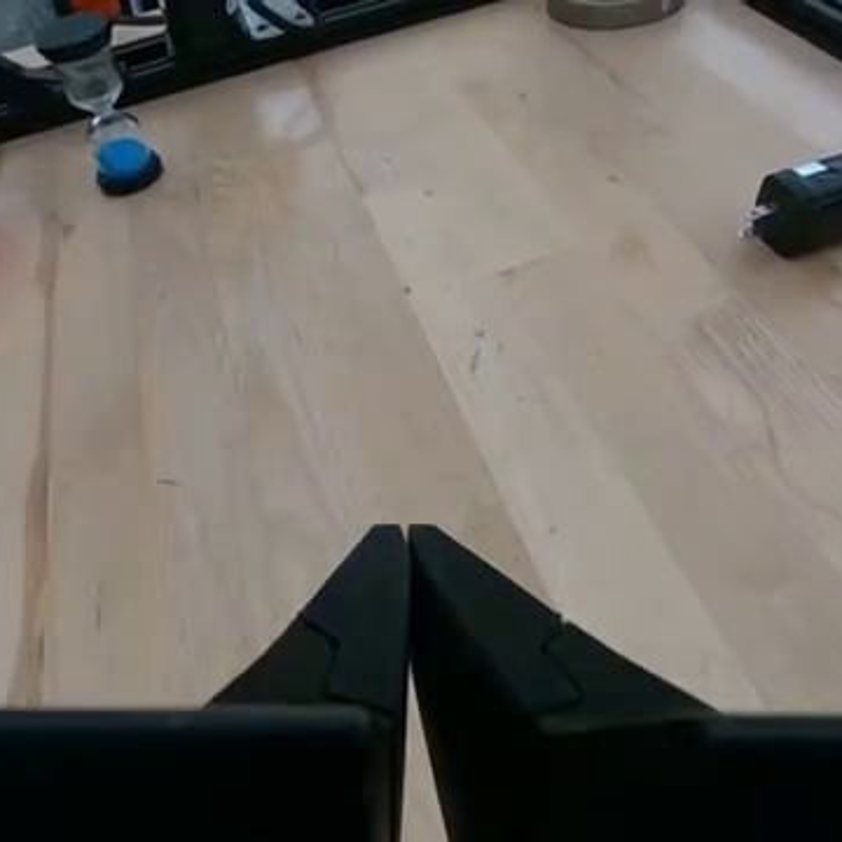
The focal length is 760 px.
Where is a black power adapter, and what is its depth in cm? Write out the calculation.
Location: (817, 209)
Opposite edges: (800, 165), (824, 245)
Size in pixels = √((824 - 800)² + (245 - 165)²) = 84 px
Real size ≈ 3.8 cm
Depth = focal length × real size / size in pixels = 760 × 3.8 / 84 = 34.4 cm
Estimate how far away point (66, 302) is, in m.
0.43
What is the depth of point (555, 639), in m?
0.07
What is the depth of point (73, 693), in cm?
27.5
